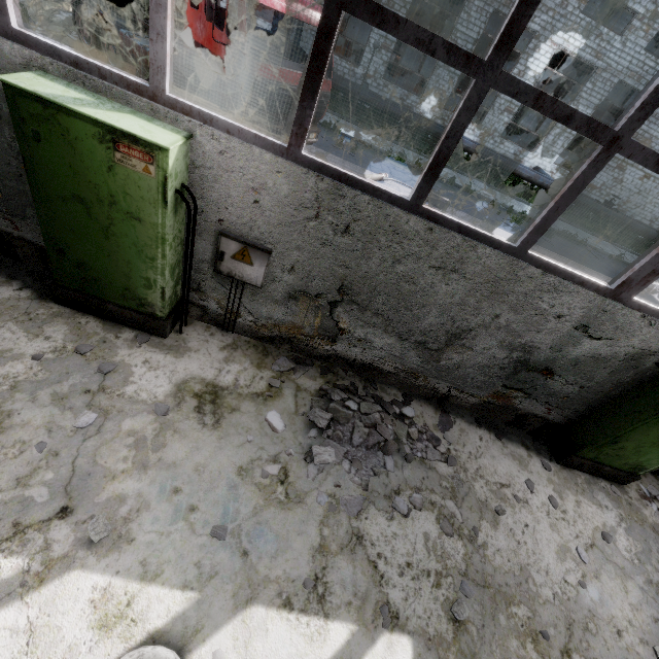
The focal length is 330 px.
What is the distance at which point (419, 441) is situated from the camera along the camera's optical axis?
15.6ft

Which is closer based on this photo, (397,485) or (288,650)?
(288,650)

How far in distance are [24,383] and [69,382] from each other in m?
0.38

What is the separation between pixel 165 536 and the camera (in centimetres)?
302

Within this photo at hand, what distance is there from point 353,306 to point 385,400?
167cm

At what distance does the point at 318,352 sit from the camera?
501 cm

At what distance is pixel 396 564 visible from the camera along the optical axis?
3547mm

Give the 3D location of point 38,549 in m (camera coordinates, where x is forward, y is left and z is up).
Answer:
(2.68, 2.36, -1.79)

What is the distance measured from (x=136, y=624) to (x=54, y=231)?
148 inches

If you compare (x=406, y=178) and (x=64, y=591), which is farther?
(x=406, y=178)

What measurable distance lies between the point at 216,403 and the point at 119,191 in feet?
8.16

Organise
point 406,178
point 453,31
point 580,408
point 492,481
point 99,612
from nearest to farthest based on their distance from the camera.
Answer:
point 99,612
point 492,481
point 580,408
point 406,178
point 453,31

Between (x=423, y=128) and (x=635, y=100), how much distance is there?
63.7ft

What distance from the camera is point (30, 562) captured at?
8.57ft

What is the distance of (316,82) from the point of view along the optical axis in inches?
111

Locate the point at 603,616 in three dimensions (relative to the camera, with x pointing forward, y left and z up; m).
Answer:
(3.97, -3.31, -3.46)

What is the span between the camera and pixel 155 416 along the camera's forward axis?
12.2 feet

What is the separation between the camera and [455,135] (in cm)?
296

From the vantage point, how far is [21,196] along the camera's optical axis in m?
3.80

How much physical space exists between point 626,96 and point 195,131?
34.6 meters

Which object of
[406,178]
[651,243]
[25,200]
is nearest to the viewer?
[25,200]

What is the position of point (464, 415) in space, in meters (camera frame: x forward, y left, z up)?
(5.46, -2.25, -1.43)

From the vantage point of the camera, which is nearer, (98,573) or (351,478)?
(98,573)
